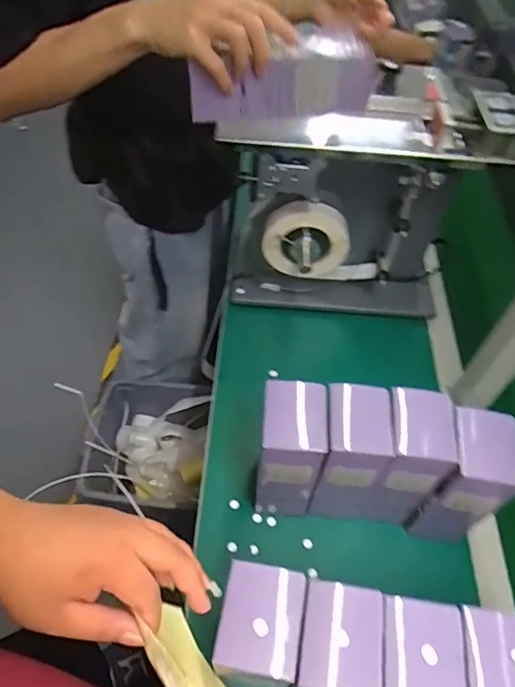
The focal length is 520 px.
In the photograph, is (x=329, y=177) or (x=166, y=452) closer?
(x=329, y=177)

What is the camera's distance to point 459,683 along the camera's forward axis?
40.8cm

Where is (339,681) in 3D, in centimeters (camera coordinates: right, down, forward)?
(6.5, 26.9, 41.0)

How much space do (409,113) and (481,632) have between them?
57.8 centimetres

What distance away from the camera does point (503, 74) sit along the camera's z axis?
4.744 feet

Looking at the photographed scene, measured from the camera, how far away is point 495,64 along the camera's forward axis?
1438 millimetres

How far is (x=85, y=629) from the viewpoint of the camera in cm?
34.2

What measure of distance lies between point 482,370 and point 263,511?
33.3 cm

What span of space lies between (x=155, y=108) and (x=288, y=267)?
0.998 feet

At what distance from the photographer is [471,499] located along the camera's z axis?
1.798ft

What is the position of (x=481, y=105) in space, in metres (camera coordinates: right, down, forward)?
(0.279, -0.296, 0.641)

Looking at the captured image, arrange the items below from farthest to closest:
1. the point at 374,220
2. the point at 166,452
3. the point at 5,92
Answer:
1. the point at 166,452
2. the point at 374,220
3. the point at 5,92

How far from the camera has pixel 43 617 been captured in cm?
33.7

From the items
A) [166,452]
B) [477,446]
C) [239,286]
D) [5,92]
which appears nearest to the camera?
[477,446]

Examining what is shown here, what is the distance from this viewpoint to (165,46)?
53.4 cm

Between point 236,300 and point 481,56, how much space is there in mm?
1107

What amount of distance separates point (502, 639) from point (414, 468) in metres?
0.163

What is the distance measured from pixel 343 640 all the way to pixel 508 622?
148 millimetres

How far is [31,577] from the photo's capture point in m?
0.339

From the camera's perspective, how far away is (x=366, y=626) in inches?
16.88

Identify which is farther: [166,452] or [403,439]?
[166,452]

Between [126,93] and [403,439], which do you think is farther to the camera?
[126,93]

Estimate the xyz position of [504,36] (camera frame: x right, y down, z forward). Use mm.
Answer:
(709, -881, 1481)
